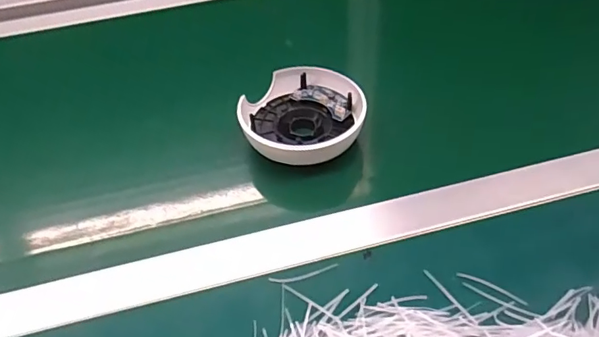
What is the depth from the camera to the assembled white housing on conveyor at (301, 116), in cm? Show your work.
Edges: (236, 112), (367, 112)
Real size parallel to the image plane ≈ 12.5 cm
Apparent size = 367 - 236 = 131 px
Focal length ≈ 500 px
Depth = focal length · real size / apparent size = 500 · 12.5 / 131 = 47.7 cm
